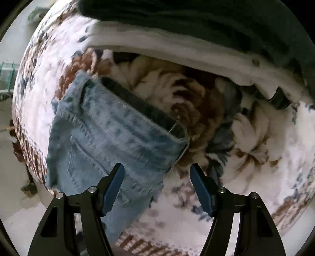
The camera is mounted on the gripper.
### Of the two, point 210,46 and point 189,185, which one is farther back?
Point 189,185

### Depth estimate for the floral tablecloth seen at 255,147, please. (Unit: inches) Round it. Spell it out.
Six inches

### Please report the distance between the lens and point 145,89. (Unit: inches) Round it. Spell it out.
Six inches

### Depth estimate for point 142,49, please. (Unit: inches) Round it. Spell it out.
Four inches

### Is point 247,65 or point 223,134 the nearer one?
Point 247,65

